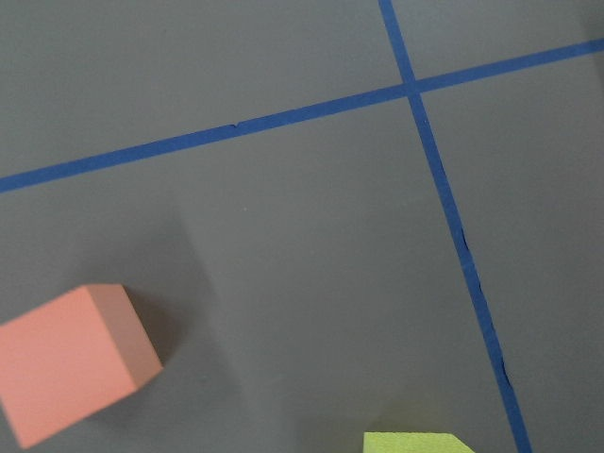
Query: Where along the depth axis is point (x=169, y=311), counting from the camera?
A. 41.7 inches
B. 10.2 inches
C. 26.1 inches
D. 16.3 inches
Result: B.
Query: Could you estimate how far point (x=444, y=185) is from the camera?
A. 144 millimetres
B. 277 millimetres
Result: B.
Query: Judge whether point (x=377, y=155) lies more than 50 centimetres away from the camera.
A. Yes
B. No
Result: B.
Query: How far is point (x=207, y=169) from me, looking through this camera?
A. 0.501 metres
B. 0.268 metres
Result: B.
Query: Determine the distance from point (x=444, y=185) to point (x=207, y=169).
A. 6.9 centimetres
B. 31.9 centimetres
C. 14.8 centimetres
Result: C.
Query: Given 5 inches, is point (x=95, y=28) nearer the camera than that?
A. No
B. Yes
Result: A.
